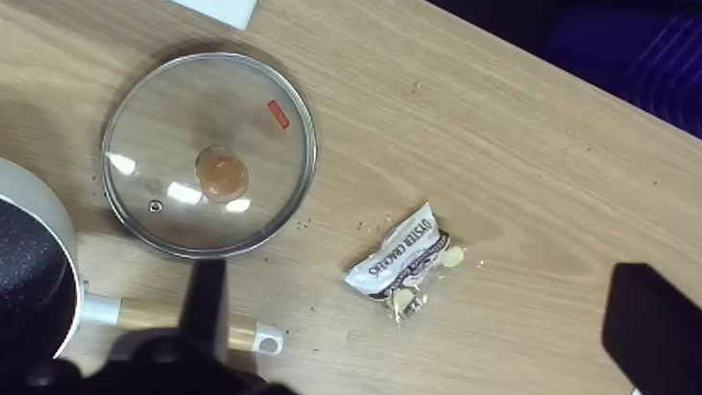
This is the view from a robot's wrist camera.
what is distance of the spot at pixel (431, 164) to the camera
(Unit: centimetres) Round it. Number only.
63

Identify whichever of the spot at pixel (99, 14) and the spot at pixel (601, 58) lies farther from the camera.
spot at pixel (601, 58)

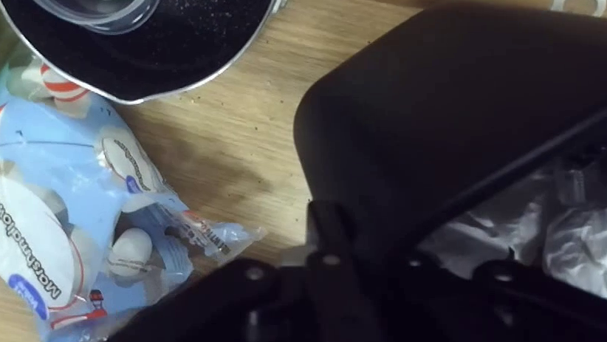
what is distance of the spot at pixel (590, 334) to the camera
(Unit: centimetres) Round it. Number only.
11

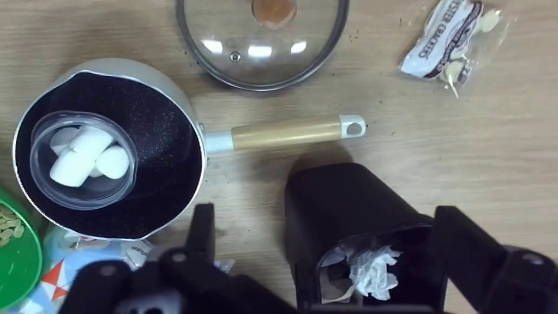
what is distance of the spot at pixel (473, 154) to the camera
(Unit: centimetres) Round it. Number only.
55

